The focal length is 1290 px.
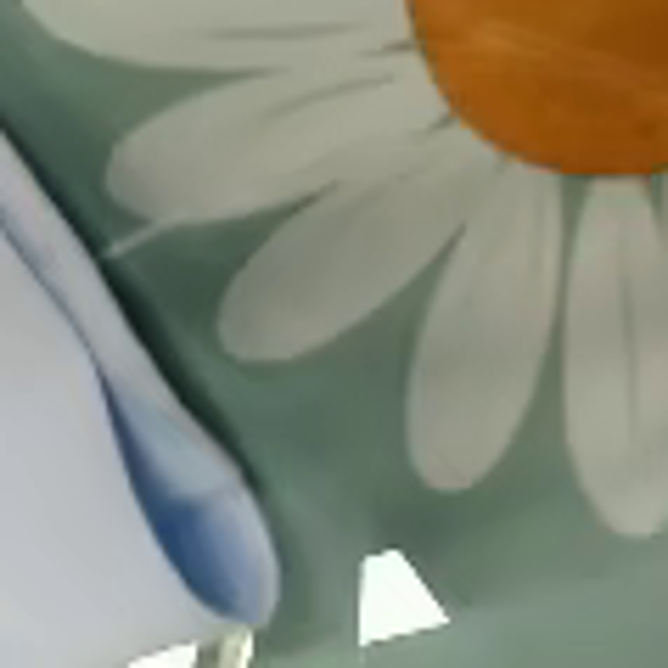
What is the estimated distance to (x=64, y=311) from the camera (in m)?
0.179

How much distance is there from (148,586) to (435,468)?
0.057 metres

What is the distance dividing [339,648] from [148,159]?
86 millimetres

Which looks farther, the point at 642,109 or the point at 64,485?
the point at 64,485

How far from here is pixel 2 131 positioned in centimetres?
16.8

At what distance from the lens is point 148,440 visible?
0.618 feet

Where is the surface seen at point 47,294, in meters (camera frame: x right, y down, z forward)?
(-0.040, -0.006, 0.179)

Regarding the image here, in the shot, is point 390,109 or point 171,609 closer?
point 390,109

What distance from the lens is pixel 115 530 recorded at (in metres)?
0.201

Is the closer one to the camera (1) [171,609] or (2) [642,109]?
(2) [642,109]

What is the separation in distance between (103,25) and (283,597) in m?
0.092

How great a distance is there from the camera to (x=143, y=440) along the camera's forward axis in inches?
7.43

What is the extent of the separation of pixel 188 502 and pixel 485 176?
0.070m

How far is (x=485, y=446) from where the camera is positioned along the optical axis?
0.174 m

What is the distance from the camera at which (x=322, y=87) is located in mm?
152

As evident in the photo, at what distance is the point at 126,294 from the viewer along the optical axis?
0.581 feet

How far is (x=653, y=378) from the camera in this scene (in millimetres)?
162

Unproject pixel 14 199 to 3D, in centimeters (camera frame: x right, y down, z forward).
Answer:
(-4.2, -1.8, 17.1)

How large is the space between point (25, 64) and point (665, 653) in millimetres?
119

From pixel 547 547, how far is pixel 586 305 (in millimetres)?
39

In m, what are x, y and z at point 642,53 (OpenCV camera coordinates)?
(0.031, -0.028, 0.141)
